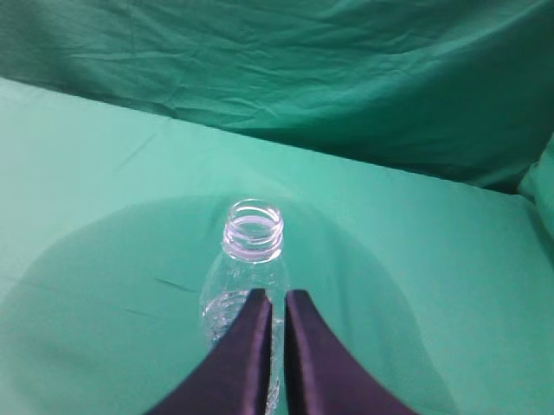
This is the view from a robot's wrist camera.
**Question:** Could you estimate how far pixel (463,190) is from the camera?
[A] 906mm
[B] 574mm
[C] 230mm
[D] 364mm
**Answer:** [B]

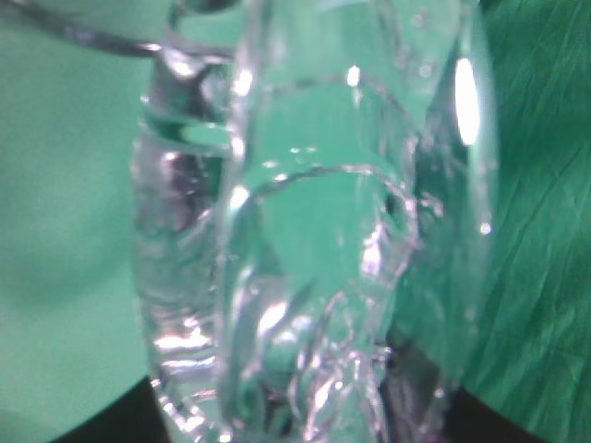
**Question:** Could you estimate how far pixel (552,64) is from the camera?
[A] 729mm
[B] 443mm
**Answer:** [B]

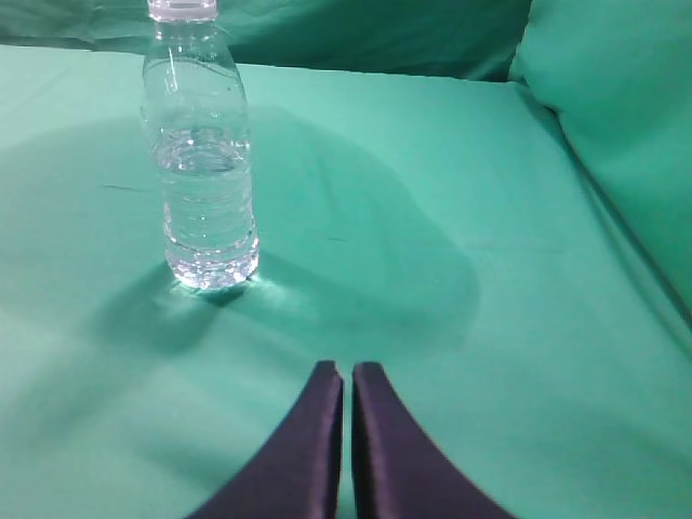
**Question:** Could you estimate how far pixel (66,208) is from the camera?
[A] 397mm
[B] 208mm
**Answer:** [A]

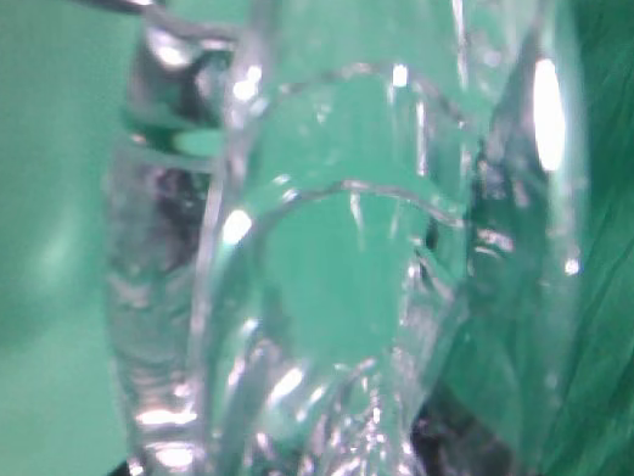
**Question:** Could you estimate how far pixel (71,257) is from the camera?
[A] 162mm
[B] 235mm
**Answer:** [A]

